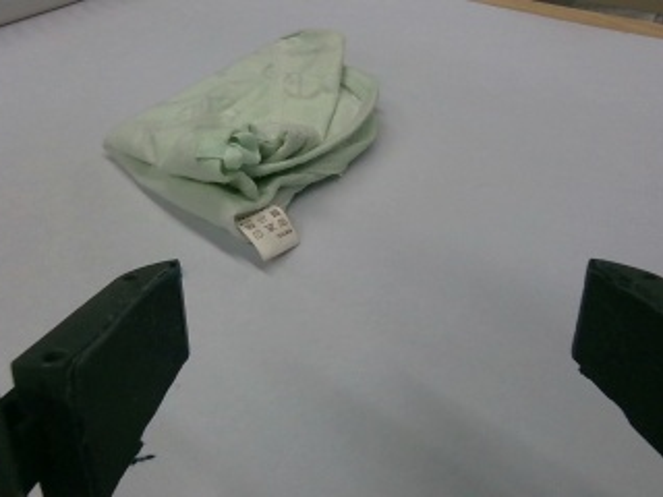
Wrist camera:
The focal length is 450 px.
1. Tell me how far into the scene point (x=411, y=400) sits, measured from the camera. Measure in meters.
0.14 meters
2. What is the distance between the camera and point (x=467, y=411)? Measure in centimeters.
13 centimeters
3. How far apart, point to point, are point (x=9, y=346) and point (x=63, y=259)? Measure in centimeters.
4 centimeters
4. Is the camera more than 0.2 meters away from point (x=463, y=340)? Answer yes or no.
no
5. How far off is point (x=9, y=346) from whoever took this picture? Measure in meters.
0.16 meters
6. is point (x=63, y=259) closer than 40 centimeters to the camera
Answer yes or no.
yes
